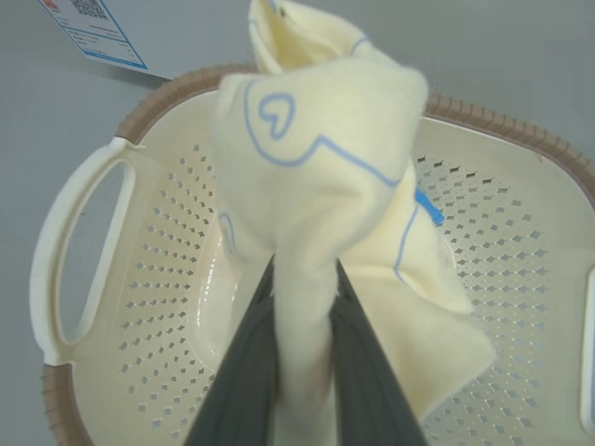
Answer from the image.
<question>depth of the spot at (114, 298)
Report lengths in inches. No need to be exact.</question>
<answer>8 in</answer>
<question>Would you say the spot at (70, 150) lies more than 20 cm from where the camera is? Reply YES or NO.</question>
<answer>YES</answer>
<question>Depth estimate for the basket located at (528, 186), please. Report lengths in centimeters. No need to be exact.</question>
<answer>18 cm</answer>
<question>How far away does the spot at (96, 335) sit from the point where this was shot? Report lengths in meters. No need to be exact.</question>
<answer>0.18 m</answer>
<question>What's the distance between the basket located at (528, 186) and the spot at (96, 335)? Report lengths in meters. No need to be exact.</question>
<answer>0.27 m</answer>
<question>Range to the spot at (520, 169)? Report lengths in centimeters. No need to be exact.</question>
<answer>17 cm</answer>
